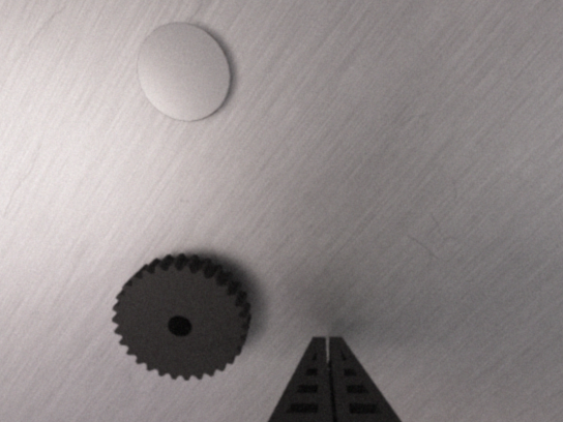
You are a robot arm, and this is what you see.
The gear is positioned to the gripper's left.
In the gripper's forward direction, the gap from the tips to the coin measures 7 mm.
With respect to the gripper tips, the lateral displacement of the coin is 37 mm left.
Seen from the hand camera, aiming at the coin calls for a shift up.
